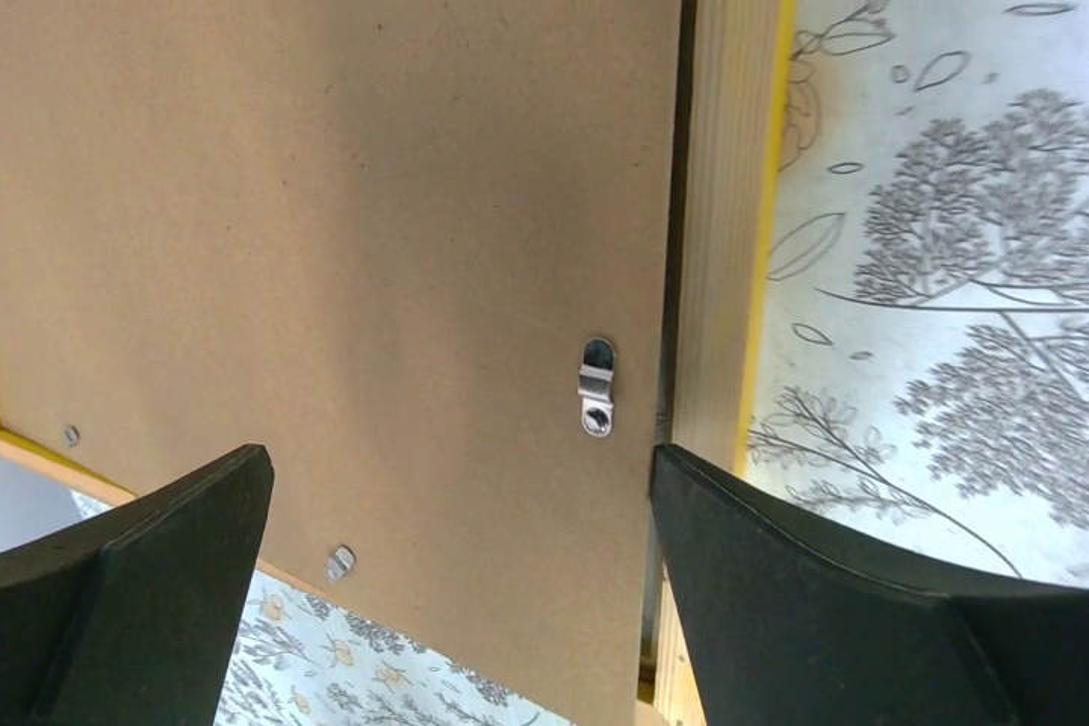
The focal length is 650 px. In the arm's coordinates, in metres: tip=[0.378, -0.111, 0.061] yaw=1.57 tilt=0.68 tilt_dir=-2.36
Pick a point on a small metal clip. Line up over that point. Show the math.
Small metal clip: at (595, 387)
Going straight down, the gripper lands at: (525, 397)
Gap right in the picture: about 0.019 m
Gap up in the picture: about 0.008 m
Picture right, in the arm's axes = (cos(yaw), sin(yaw)) = (cos(1.57), sin(1.57)) = (0.001, 1.000)
Picture up, in the arm's axes = (-sin(yaw), cos(yaw)) = (-1.000, 0.001)
Move = gap right * picture right + gap up * picture up = 0.019 * (0.001, 1.000) + 0.008 * (-1.000, 0.001) = (-0.008, 0.019) m
New position = tip + move = (0.378, -0.111) + (-0.008, 0.019) = (0.370, -0.092) m
Distance to move = sqrt((-0.008)^2 + 0.019^2) = 0.021 m
Lined up to begin with (within 0.02 m)? 0.021 >= 0.02, so no
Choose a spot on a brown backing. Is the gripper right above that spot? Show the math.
Brown backing: at (283, 229)
Going straight down, the gripper lands at: (525, 397)
Gap right in the picture: about -0.088 m
Gap up in the picture: about 0.036 m
Picture right, in the arm's axes = (cos(yaw), sin(yaw)) = (cos(1.57), sin(1.57)) = (0.001, 1.000)
Picture up, in the arm's axes = (-sin(yaw), cos(yaw)) = (-1.000, 0.001)
Move = gap right * picture right + gap up * picture up = -0.088 * (0.001, 1.000) + 0.036 * (-1.000, 0.001) = (-0.036, -0.088) m
New position = tip + move = (0.378, -0.111) + (-0.036, -0.088) = (0.342, -0.199) m
Distance to move = sqrt((-0.036)^2 + (-0.088)^2) = 0.095 m
Lined up (within 0.02 m)? 0.095 >= 0.02, so no
